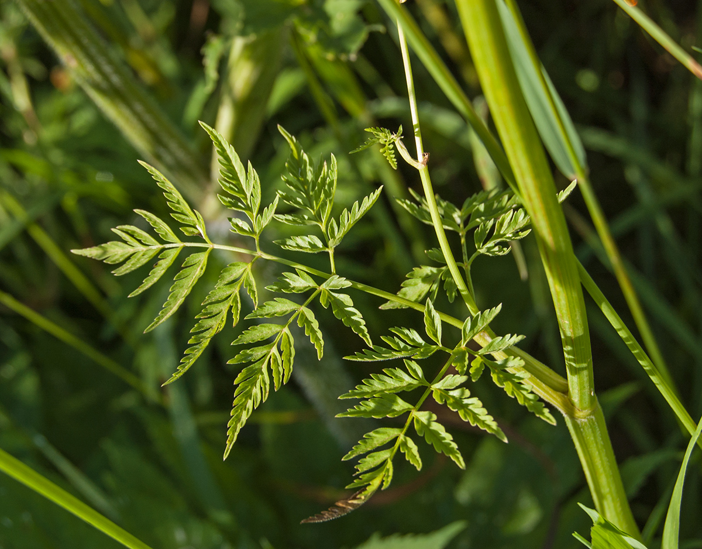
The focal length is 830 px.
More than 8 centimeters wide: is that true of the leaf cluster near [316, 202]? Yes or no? no
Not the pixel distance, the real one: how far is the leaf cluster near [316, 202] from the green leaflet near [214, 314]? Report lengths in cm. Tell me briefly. Looks like 5.3 centimeters.
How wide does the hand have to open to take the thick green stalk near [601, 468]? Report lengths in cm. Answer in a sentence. It's about 1.2 centimeters across.
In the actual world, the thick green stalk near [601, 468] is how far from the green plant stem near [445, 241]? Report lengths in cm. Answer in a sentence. I get 10.4 centimeters.
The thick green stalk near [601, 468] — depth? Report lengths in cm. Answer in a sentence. It's about 29.5 centimeters away.
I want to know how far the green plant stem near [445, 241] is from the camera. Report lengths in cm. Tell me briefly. Estimated at 26.5 centimeters.
